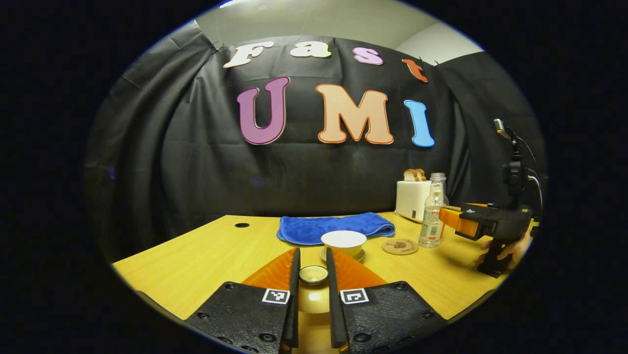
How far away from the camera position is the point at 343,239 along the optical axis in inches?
10.87

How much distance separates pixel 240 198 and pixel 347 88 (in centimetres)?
73.3

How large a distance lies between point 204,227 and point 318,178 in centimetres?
47.2

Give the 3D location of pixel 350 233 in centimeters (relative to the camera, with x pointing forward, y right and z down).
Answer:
(30.1, 7.8, 12.3)

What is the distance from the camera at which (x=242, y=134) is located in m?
0.588

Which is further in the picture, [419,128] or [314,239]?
[419,128]

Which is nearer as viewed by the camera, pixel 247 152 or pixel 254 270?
pixel 254 270

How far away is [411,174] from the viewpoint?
0.516m

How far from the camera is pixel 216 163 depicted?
23.01 inches

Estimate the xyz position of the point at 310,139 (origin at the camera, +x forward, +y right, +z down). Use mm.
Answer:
(598, -7, -184)

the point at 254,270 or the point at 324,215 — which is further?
the point at 324,215

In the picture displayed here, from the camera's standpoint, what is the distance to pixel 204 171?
1.881ft

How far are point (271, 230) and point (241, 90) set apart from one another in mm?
700

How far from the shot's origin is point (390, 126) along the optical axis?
0.613 m

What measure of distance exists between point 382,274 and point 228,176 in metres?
0.646

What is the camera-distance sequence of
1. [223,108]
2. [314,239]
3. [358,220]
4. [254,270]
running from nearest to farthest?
[254,270]
[314,239]
[358,220]
[223,108]

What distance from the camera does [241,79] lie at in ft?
1.857

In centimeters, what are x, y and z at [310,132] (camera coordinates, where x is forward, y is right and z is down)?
(59.6, -0.9, -21.4)

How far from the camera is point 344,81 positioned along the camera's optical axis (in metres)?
0.593

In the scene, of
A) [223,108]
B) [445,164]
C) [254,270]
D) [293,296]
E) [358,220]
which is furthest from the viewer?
[445,164]

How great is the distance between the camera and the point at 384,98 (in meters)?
0.602

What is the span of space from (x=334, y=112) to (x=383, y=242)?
1.823 feet

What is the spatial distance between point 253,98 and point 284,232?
60.8cm
